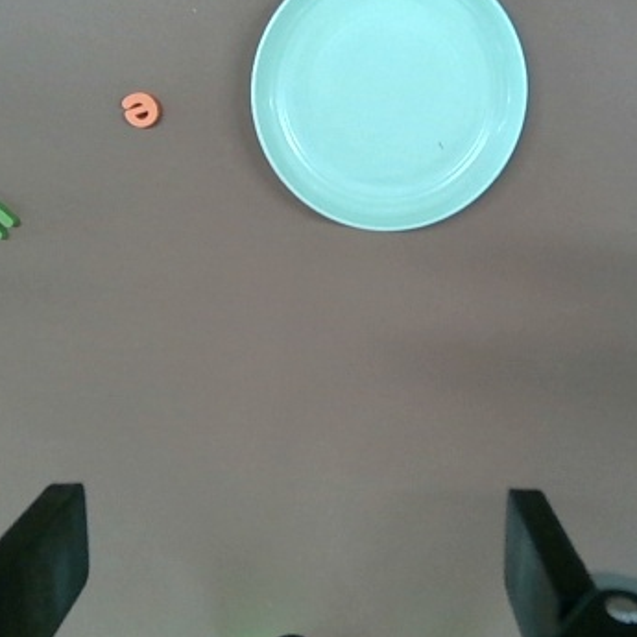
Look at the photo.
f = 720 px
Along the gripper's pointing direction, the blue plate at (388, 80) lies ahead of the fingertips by 15.1 in.
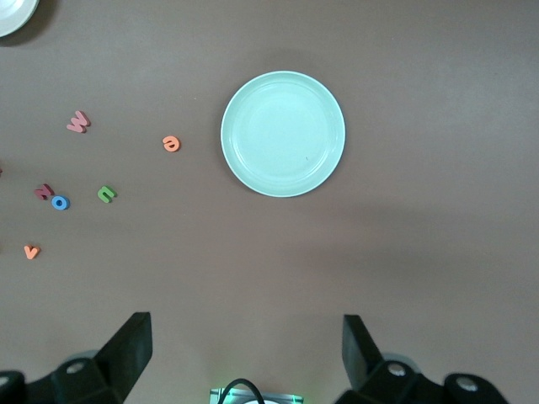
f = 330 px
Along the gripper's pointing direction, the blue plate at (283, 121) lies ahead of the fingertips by 15.3 in.
